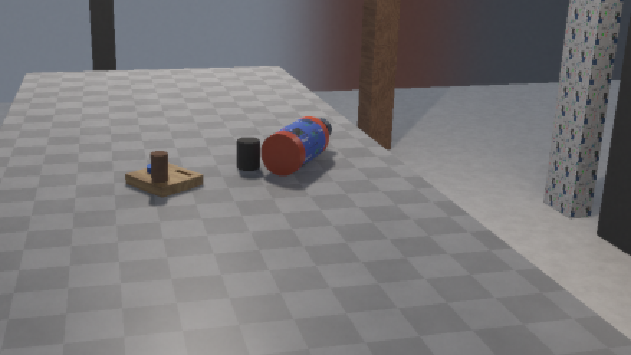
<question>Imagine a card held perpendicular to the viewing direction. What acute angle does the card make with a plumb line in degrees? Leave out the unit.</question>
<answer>19</answer>
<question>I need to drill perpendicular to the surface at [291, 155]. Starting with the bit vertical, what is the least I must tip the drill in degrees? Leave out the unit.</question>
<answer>90</answer>
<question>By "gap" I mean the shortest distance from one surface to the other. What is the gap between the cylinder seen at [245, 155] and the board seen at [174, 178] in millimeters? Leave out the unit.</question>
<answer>69</answer>
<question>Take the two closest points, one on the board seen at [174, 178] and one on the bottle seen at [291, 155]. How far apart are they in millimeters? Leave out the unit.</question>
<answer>84</answer>
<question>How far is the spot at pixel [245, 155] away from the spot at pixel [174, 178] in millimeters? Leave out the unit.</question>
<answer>106</answer>
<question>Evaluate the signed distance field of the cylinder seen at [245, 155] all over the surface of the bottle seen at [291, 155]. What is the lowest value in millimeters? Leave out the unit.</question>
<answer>7</answer>
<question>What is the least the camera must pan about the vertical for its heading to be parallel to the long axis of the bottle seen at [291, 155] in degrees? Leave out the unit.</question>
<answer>21</answer>
